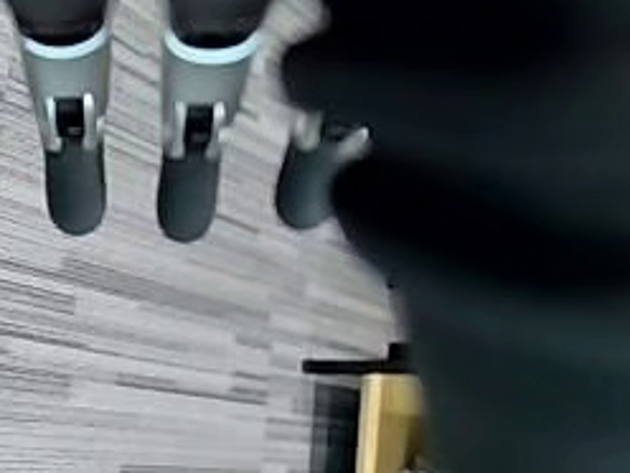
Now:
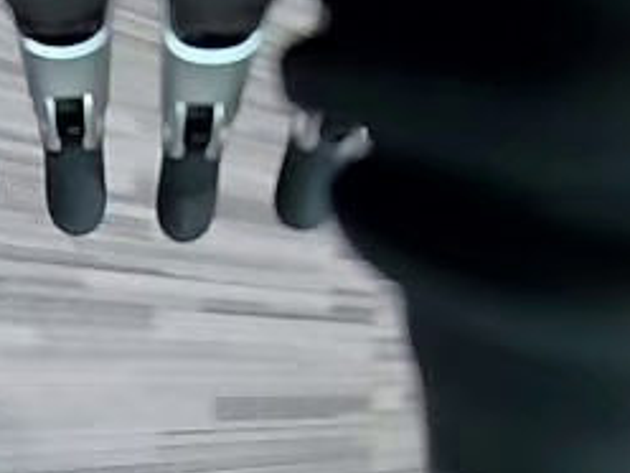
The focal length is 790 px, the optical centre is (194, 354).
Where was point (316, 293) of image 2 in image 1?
[218, 374]
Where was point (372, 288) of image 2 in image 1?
[266, 373]
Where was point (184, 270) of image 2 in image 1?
[102, 345]
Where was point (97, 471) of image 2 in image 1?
out of view
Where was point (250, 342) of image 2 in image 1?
[159, 407]
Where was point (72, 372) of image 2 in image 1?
out of view
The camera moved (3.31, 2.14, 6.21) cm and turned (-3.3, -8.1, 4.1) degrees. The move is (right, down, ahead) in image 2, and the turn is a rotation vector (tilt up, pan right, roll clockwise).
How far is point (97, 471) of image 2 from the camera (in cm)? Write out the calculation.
In image 1: out of view, so can't triangulate
Depth by eye: about 79.8 cm
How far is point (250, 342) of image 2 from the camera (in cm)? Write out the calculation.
In image 1: (159, 407)
Lens distortion: small
Corrected for the turn = (159, 407) rotated by (3.3, 8.1, -4.1) degrees = (273, 360)
Shift in x = 273 - 250 = 23 px
Pixels from centre = 273 - 194 = 79 px
Depth = (focal length * move right - pixels from centre * move ahead) / shift = (790 * 3.31 - 79 * 6.21) / 23 = (2614.9 - 490.59) / 23 = 2124.31 / 23 = 92.4 cm
